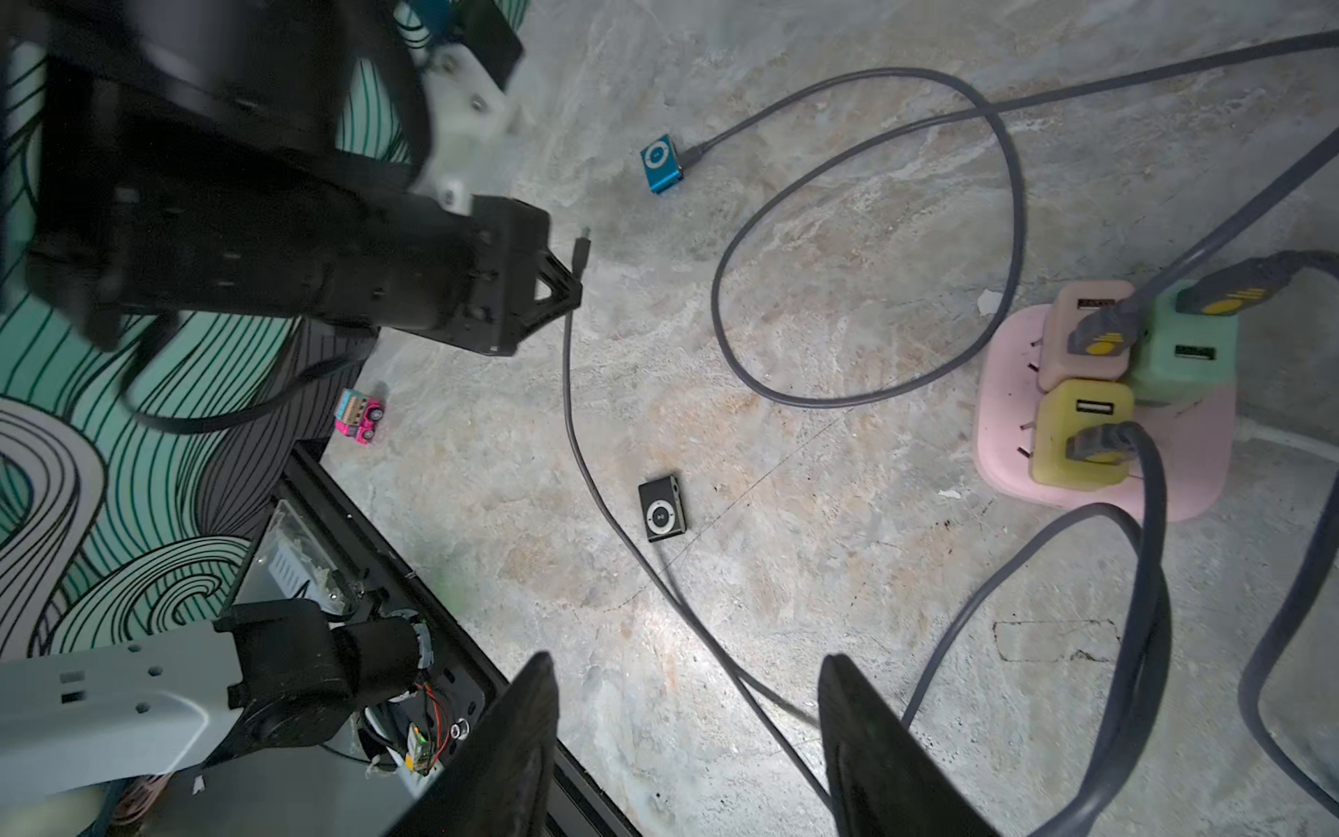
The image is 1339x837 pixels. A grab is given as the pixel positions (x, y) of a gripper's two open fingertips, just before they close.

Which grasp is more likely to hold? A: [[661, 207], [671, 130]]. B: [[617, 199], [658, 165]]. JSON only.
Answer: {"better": "A", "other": "finger_hits_object"}

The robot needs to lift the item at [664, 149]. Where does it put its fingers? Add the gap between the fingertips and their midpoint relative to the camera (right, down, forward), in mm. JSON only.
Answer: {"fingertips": [[640, 184], [690, 151]], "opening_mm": 51, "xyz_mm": [-15, -200, 411]}

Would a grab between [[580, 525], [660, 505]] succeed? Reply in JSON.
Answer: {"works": false, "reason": "finger_hits_object"}

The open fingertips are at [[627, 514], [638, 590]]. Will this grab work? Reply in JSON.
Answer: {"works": false, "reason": "misses"}

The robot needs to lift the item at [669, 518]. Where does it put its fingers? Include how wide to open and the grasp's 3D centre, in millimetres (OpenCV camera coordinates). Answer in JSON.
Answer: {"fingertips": [[636, 516], [695, 498]], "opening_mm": 50, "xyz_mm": [-12, 66, 352]}

